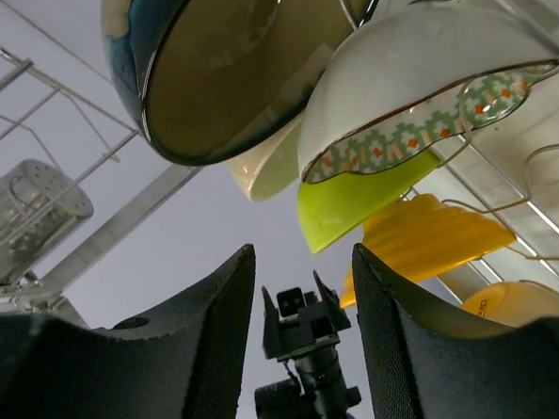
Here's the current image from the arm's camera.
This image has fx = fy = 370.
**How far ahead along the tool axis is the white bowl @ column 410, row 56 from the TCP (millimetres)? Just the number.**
30

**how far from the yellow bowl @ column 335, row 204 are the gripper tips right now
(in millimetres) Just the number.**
77

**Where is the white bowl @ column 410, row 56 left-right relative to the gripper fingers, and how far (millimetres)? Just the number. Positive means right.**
34

